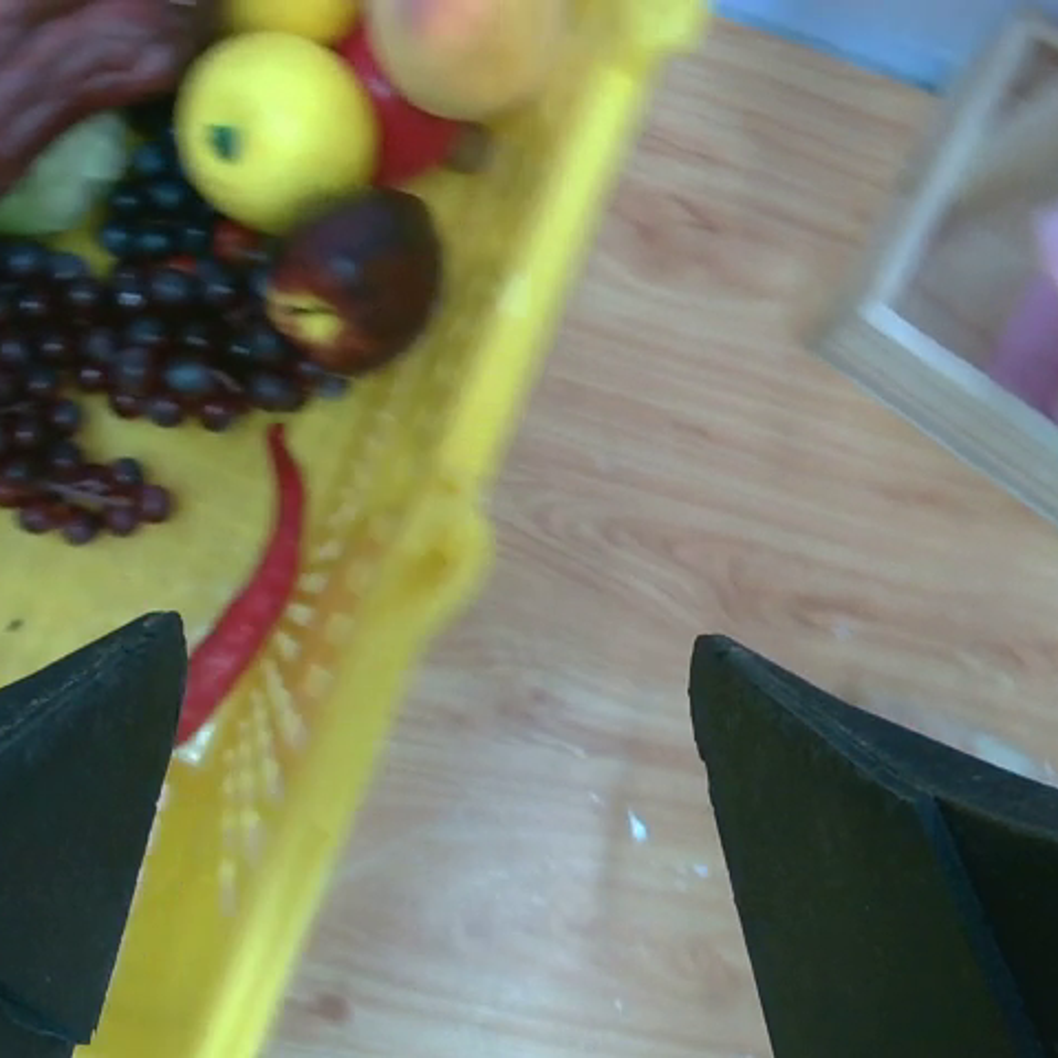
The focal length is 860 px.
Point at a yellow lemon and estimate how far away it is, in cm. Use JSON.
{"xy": [276, 120], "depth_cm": 34.4}
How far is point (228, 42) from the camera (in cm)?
35.2
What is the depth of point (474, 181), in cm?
46.1
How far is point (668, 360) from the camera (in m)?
0.482
